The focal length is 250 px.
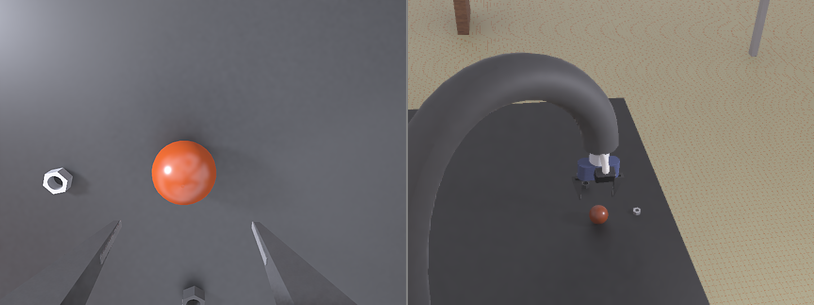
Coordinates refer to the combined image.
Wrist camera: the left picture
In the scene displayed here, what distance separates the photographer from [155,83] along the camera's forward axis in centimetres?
16.9

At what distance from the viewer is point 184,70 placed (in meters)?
0.167

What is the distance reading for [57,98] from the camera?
0.170 metres

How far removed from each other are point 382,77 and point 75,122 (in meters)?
0.217

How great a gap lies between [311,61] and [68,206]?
209 millimetres

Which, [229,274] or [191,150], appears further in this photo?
[229,274]

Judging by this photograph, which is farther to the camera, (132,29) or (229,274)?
(229,274)

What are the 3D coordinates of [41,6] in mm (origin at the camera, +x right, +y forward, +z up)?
(-100, 153, 90)

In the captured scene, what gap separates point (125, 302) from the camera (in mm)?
226

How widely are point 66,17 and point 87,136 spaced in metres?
0.077

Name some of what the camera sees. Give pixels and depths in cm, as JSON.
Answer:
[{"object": "nut", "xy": [54, 184], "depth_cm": 18.5}, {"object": "ball", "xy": [184, 172], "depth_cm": 14.5}]

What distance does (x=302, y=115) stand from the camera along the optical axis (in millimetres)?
178

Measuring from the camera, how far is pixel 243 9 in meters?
0.157

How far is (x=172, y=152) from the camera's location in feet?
0.493

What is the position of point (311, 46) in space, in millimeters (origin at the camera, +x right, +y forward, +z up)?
(72, 164, 70)

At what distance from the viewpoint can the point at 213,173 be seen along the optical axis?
0.157 m

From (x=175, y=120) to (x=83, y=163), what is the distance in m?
0.077

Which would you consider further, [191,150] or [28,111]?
[28,111]
